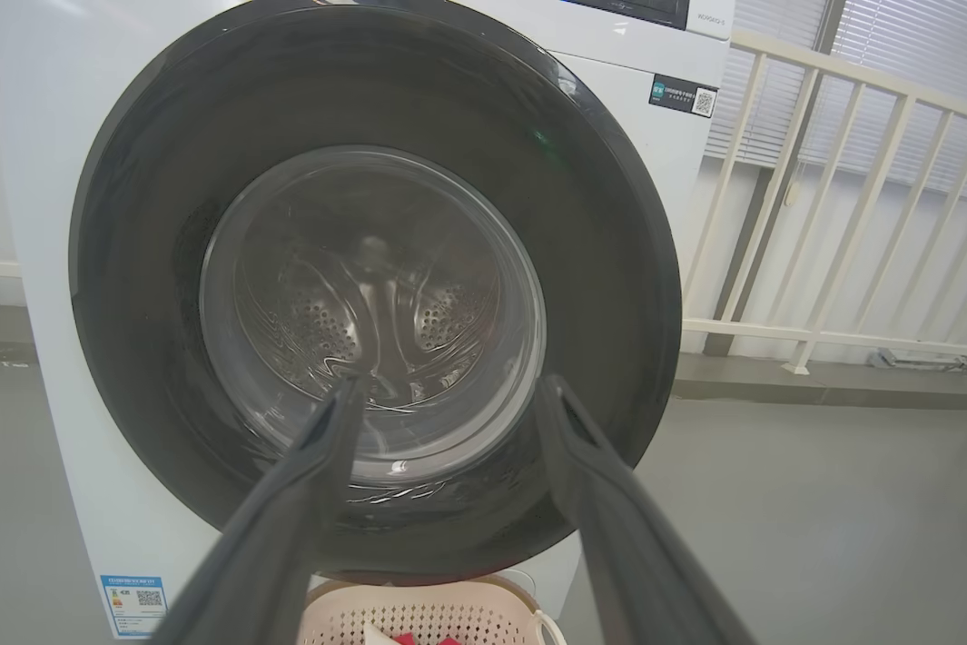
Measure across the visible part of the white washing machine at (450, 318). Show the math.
Real span ≈ 53.2 cm
Endpoints: (32, 318), (679, 318)
Span in pixels = 679 - 32 = 647 px
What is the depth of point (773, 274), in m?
1.464
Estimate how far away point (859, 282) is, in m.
1.466
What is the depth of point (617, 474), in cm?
7.0
